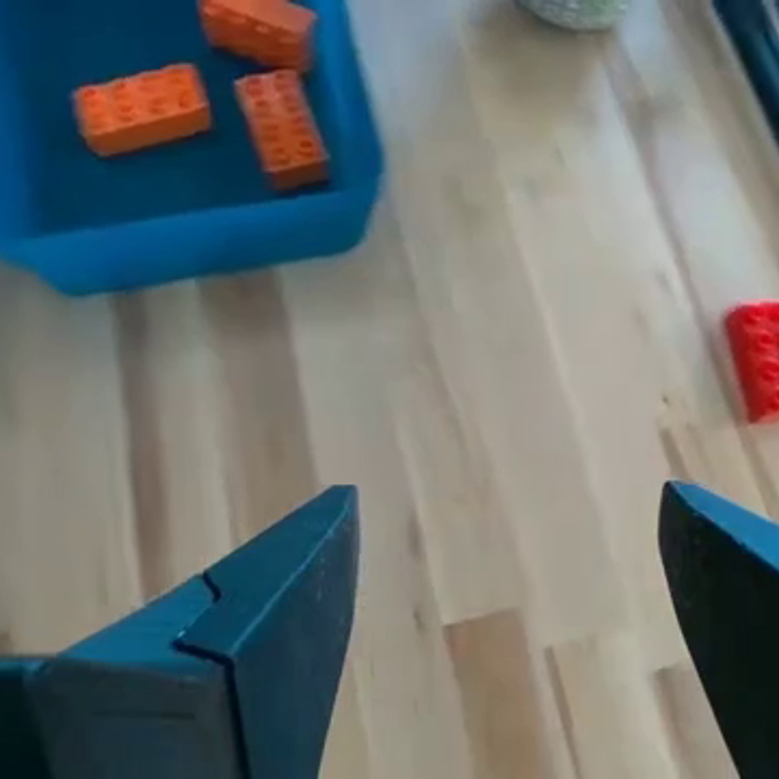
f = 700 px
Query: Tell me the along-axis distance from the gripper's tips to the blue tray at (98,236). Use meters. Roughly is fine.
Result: Something like 0.22 m.
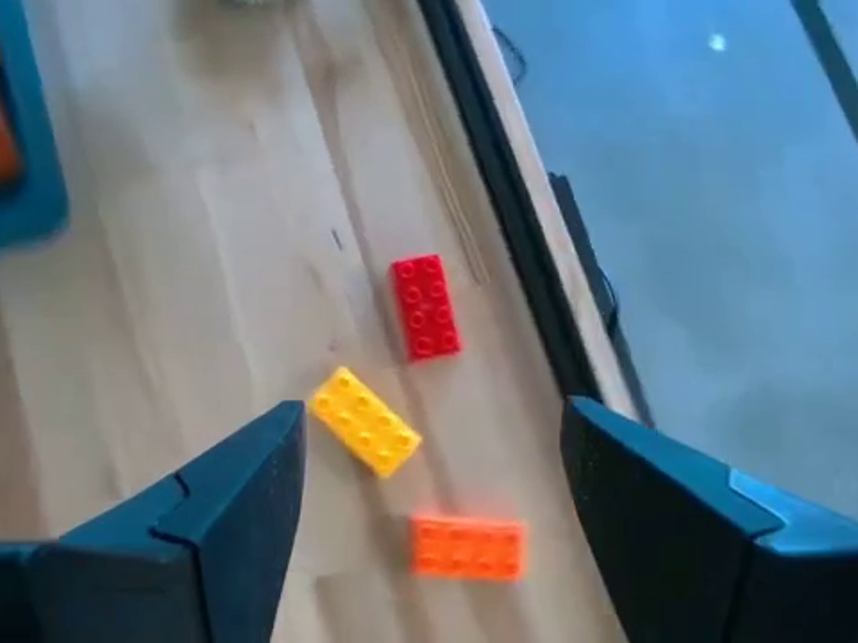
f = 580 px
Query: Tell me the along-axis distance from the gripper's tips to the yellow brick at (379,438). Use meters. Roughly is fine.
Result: Something like 0.20 m.
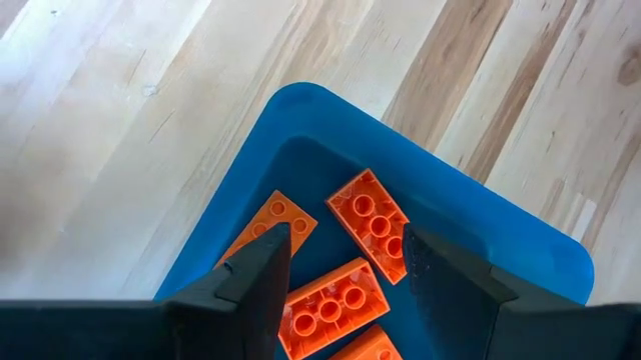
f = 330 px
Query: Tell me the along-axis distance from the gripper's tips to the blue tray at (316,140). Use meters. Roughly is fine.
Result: Something like 0.11 m.
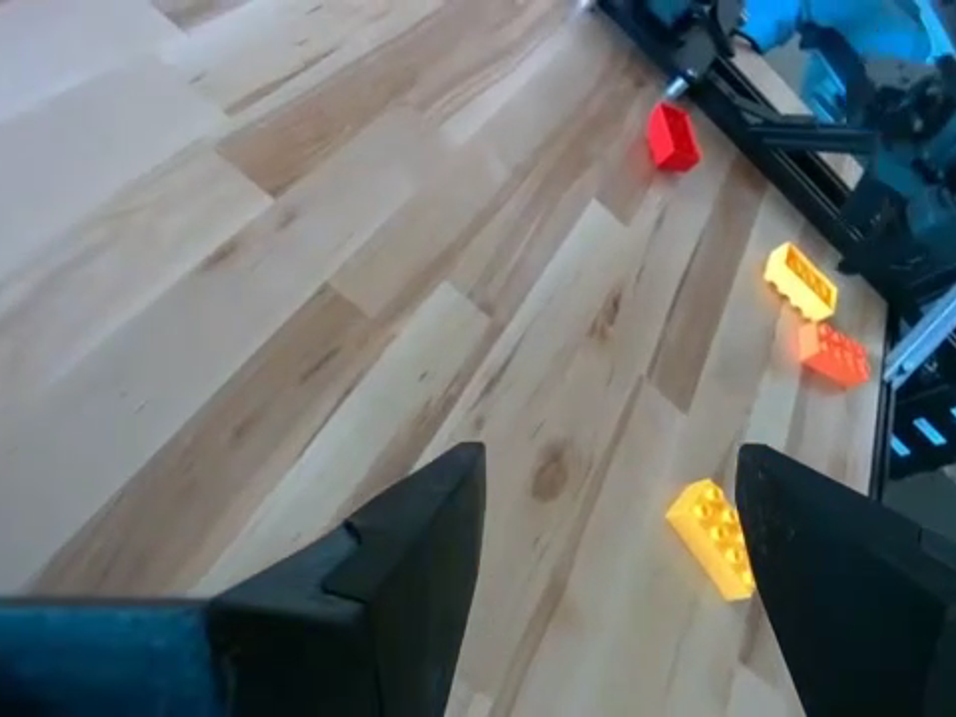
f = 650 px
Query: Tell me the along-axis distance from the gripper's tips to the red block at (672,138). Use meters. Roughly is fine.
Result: Something like 0.43 m.
